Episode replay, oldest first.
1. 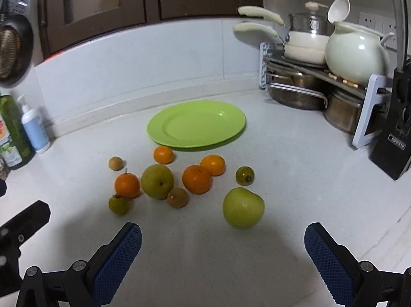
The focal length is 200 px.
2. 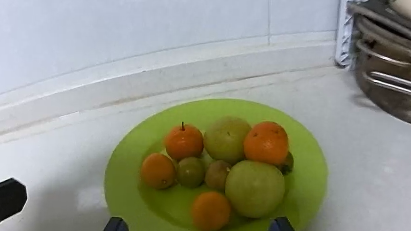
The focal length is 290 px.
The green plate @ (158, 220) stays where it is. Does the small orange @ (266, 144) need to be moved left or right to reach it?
left
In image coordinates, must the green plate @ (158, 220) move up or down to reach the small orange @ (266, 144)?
up
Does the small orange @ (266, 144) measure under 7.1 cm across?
yes
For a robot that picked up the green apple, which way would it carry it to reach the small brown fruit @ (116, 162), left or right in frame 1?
left
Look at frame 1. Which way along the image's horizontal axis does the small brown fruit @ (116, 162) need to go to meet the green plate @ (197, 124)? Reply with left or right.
right
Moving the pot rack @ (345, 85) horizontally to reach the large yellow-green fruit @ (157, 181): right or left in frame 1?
left
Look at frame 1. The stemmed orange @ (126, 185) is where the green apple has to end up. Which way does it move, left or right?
left
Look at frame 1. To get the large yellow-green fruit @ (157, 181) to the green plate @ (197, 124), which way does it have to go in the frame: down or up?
up
